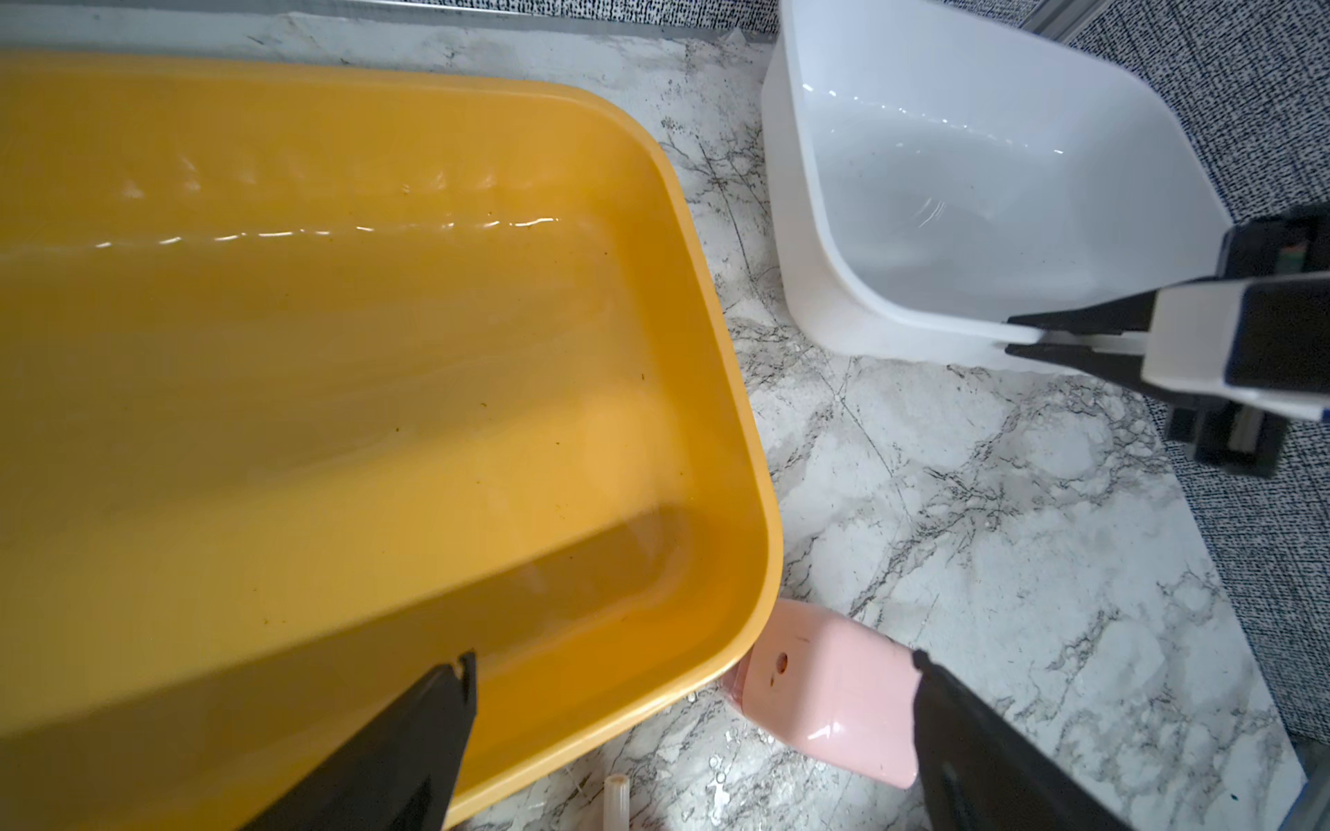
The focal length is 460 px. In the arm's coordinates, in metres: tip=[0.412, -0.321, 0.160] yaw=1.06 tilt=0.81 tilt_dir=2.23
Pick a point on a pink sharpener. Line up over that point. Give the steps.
Pink sharpener: pixel (824, 682)
Going straight down, the gripper lands at: (570, 610)
Error right in the picture ≈ 0.088 m
Error up in the picture ≈ -0.023 m
Picture right, in the arm's axes = (cos(yaw), sin(yaw)) = (cos(1.06), sin(1.06)) = (0.489, 0.872)
Picture up, in the arm's axes = (-sin(yaw), cos(yaw)) = (-0.872, 0.489)
Move = error right × picture right + error up × picture up = 0.088 × (0.489, 0.872) + (-0.023) × (-0.872, 0.489) = (0.063, 0.065) m
New position = tip + move = (0.412, -0.321) + (0.063, 0.065) = (0.475, -0.256) m
Distance to move = √(0.063² + 0.065²) = 0.091 m
Lined up already (within 0.02 m)? 0.091 ≥ 0.02, so no
